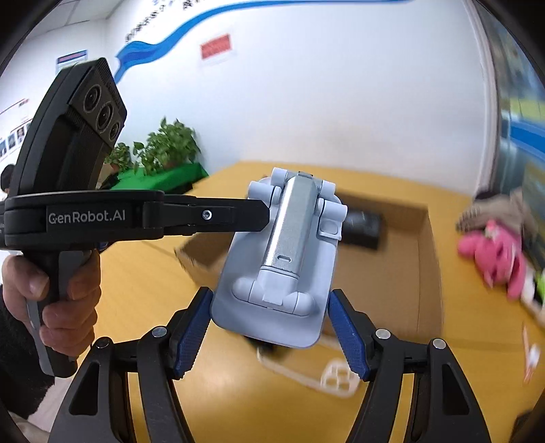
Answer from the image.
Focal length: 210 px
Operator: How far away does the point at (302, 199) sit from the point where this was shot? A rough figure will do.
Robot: 13 centimeters
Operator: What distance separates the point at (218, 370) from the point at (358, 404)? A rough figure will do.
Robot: 20 centimeters
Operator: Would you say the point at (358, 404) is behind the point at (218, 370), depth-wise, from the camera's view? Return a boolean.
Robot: false
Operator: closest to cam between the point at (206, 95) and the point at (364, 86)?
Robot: the point at (364, 86)
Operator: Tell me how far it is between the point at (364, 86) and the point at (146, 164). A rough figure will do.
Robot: 135 centimeters
